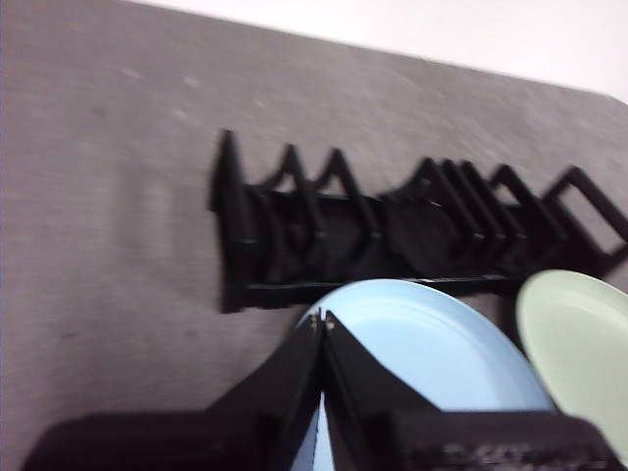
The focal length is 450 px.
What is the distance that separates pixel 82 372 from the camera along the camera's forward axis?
0.27 m

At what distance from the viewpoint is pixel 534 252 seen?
412 mm

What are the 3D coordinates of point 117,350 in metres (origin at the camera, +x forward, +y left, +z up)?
(0.285, 0.124, -0.073)

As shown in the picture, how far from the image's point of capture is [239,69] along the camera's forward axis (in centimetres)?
58.1

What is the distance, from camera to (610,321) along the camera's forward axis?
0.45 meters

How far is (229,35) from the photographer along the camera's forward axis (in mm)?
639

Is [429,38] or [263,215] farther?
[429,38]

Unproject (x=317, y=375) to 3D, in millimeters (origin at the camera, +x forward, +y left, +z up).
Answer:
(110, -1, -35)

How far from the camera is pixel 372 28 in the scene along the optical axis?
749 mm

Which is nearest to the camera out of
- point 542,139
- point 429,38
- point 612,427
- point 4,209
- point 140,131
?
point 4,209

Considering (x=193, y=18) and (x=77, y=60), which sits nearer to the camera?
(x=77, y=60)

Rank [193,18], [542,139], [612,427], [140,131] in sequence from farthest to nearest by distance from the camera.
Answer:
[542,139] > [193,18] > [140,131] > [612,427]

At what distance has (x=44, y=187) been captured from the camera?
1.168 ft

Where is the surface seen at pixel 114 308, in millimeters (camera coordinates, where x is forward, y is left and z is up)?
(304, 134, -49)

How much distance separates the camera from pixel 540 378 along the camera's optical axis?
1.192 feet

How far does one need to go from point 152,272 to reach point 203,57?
35.3cm

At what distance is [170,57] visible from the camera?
548mm

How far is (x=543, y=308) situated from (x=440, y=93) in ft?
1.38

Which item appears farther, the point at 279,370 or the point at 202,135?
the point at 202,135

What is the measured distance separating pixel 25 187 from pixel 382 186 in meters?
0.34

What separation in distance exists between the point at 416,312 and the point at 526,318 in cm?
11.6

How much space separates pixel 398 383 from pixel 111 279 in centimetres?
27.9

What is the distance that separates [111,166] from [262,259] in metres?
0.16
